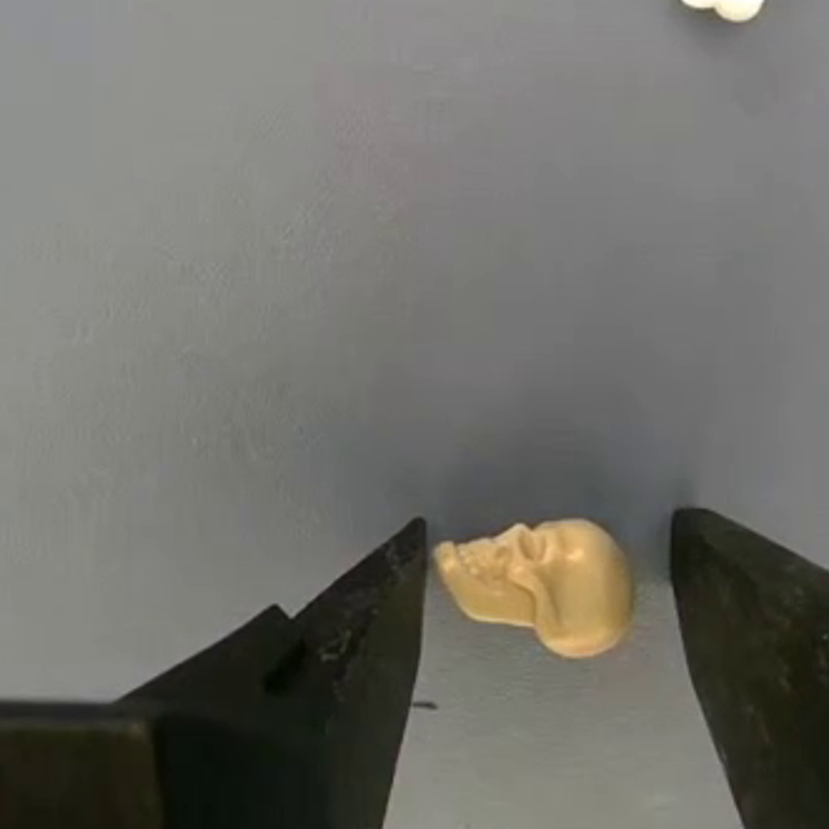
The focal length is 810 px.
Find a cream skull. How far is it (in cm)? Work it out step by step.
Location: (552, 584)
Endpoints: (447, 588), (632, 588)
Size in pixels = 632 - 447 = 185 px
Real size ≈ 2.3 cm
Depth = focal length * real size / size in pixels = 810 * 2.3 / 185 = 10.1 cm
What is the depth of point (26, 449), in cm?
10.6
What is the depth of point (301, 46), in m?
0.09
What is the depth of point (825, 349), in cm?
10.0
